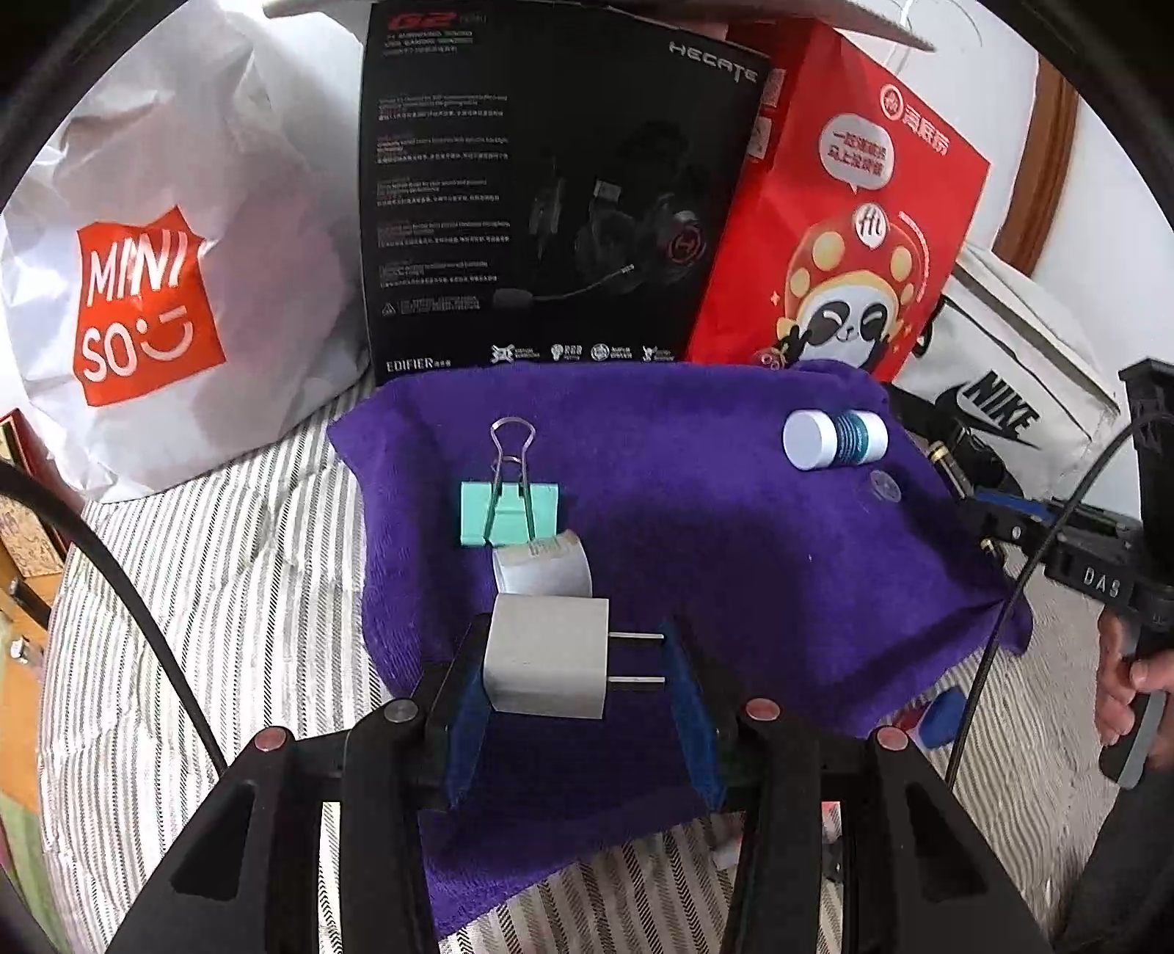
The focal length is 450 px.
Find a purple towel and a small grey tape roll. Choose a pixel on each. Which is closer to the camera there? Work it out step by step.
Purple towel: pixel (698, 529), depth ≈ 21.4 cm
Small grey tape roll: pixel (544, 569), depth ≈ 15.7 cm
Compare the depths: 15.7 < 21.4
Answer: small grey tape roll
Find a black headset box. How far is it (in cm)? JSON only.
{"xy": [544, 191], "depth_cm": 18.8}
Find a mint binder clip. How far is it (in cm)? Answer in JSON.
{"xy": [508, 512], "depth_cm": 18.6}
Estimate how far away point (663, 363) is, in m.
0.243
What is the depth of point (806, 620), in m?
0.189
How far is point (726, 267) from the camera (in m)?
0.239
